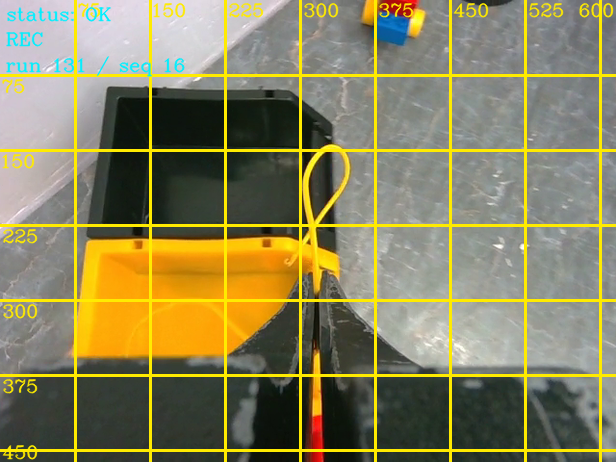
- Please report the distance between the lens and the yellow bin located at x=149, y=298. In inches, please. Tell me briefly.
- About 13.8in from the camera.
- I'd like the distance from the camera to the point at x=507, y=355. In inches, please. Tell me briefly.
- Estimated at 14.2in.
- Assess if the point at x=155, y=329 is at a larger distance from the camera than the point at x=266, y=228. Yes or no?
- yes
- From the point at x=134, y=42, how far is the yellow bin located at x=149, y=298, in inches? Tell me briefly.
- 8.2in
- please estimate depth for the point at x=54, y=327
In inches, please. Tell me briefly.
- The point at x=54, y=327 sits about 13.6in away.
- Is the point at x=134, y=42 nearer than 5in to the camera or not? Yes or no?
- no
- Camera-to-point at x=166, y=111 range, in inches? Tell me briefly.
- 13.3in, roughly.
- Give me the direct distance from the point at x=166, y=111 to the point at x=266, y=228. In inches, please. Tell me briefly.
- I get 5.3in.
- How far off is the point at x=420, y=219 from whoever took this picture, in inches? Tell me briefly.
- It's roughly 15.3in from the lens.
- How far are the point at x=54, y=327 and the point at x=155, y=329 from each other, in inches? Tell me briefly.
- That's roughly 3.3in.
